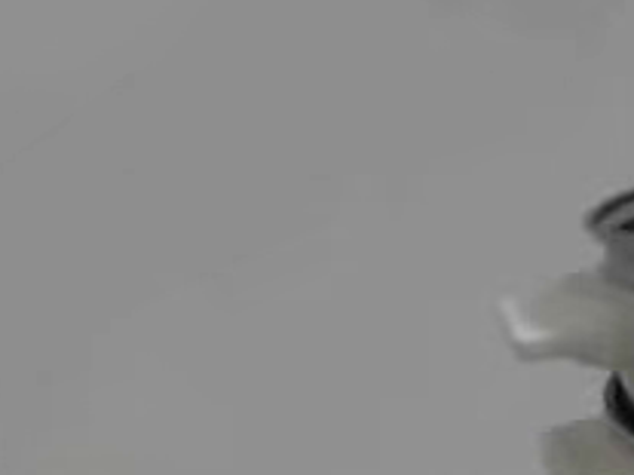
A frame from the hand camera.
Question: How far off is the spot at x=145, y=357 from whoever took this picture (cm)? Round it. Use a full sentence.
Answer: Seen from the camera, the spot at x=145, y=357 lies at a depth of 69 cm.

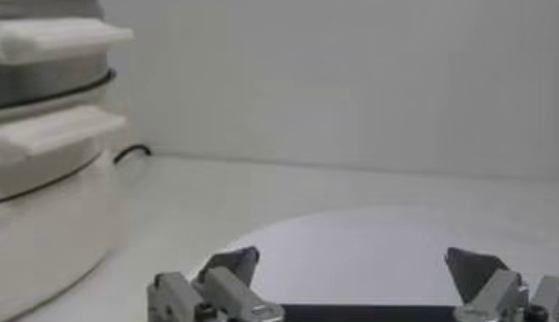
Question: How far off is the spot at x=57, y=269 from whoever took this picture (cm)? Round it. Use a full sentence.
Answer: Seen from the camera, the spot at x=57, y=269 lies at a depth of 38 cm.

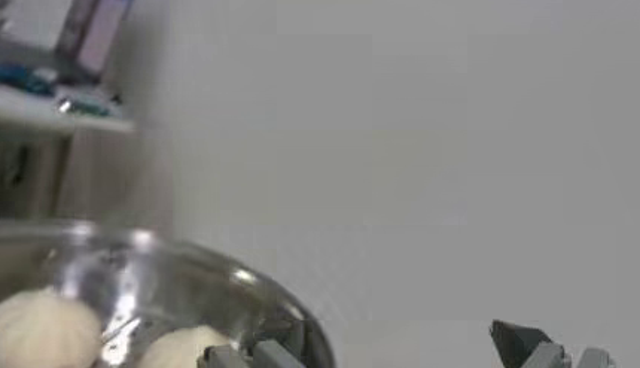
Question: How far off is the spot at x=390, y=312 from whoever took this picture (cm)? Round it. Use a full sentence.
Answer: Seen from the camera, the spot at x=390, y=312 lies at a depth of 54 cm.

